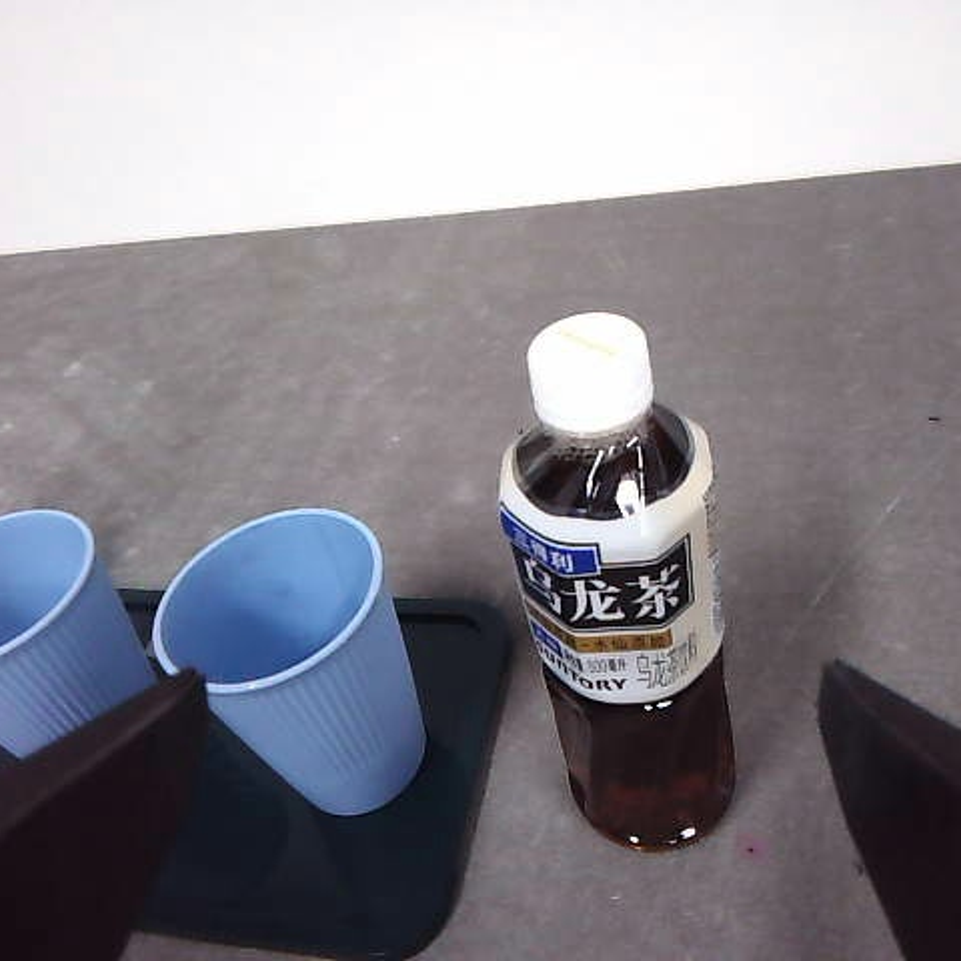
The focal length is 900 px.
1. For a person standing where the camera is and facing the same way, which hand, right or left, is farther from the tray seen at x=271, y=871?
right
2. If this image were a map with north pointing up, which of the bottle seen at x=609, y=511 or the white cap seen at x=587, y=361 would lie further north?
the white cap
